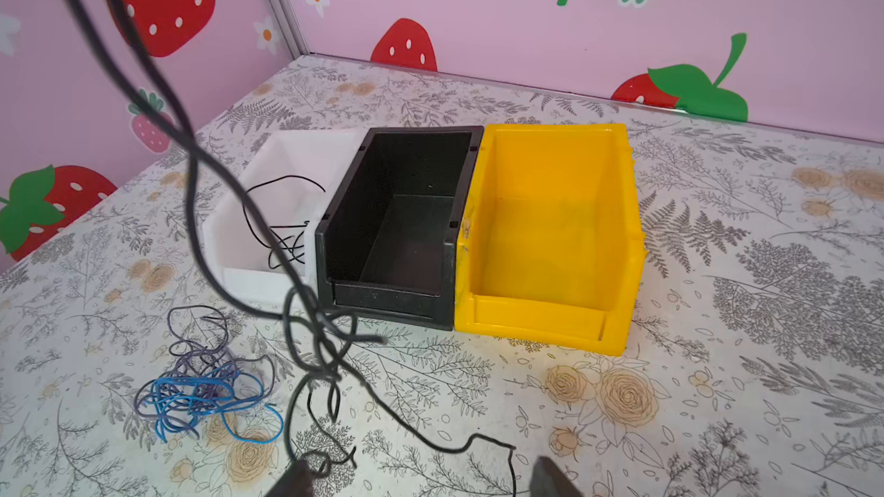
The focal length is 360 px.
Looking through the camera, how would the white plastic bin at (309, 154) have to move, left/right, up/down and forward/back, to end up at the black plastic bin at (387, 230)? Report lengths in centimetres.
=> right 9 centimetres / down 8 centimetres / back 2 centimetres
Horizontally, does moving the gripper right lead away from the yellow bin at (550, 244)?
=> no
Does the white plastic bin at (309, 154) need to move down or up in the image so that it reaches the yellow bin at (550, 244)?
=> down
